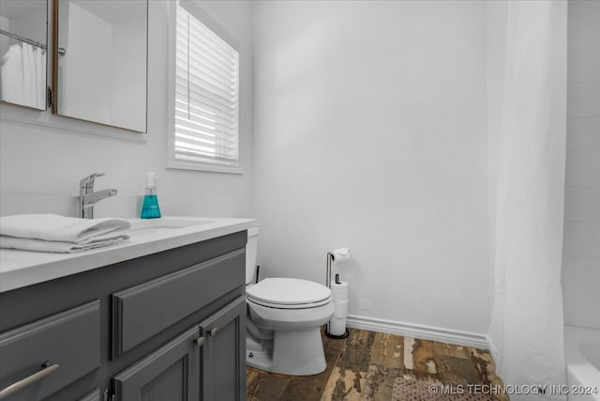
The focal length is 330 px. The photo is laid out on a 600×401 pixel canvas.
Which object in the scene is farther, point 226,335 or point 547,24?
point 547,24

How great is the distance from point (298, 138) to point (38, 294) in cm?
195

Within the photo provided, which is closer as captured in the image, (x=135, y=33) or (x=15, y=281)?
(x=15, y=281)

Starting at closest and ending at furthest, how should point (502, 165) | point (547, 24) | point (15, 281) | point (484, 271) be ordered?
point (15, 281) → point (547, 24) → point (502, 165) → point (484, 271)

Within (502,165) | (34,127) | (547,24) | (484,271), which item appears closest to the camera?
(34,127)

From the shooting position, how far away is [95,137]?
1268mm

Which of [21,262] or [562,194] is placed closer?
[21,262]

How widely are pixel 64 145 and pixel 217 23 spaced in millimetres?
1298

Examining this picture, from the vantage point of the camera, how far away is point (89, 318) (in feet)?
2.11

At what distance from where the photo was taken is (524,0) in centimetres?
147

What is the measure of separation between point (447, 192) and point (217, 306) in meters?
1.58

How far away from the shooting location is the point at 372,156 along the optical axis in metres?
2.19

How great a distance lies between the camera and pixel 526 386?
140 cm

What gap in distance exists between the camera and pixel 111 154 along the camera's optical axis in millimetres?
1336

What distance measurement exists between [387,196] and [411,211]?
176 millimetres

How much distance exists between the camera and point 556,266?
1.38 meters

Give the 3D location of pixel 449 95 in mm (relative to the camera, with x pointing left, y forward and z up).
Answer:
(-928, 2027, 652)

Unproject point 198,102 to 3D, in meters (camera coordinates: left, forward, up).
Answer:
(0.59, 1.90, 0.57)

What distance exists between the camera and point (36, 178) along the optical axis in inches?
42.1

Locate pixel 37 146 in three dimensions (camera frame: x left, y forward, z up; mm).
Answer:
(864, 1073, 179)

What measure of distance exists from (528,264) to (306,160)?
1.44 meters

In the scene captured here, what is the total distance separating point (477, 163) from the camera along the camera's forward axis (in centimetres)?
198

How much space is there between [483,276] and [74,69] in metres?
2.29
